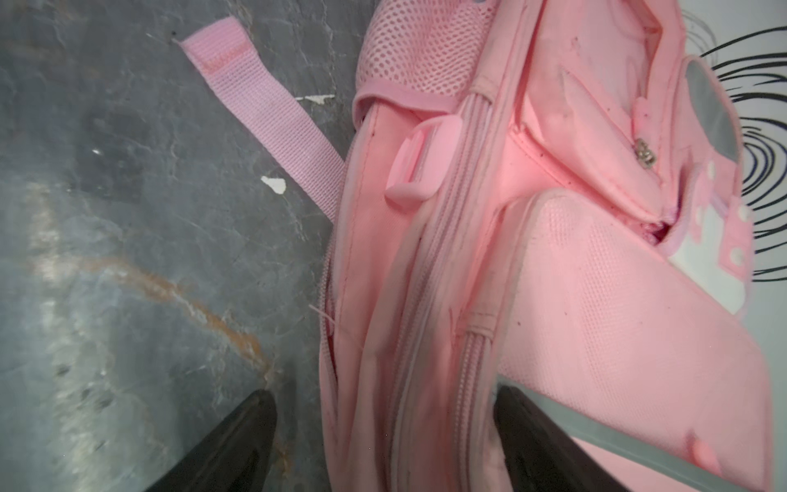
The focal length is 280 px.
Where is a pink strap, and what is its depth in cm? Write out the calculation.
Position in the image: (219, 48)
Edges: (253, 134), (297, 101)
Apparent span = sqrt((297 - 253)^2 + (134 - 101)^2) = 55 px
True span: about 2.5 cm
Depth = focal length * true span / apparent span = 280 * 2.5 / 55 = 12.7 cm
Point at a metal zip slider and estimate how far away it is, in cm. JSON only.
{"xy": [646, 158], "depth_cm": 15.2}
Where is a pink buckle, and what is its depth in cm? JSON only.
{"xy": [424, 156], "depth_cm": 10.2}
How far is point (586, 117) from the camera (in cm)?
12.6
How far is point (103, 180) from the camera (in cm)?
9.6
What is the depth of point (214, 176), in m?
0.112
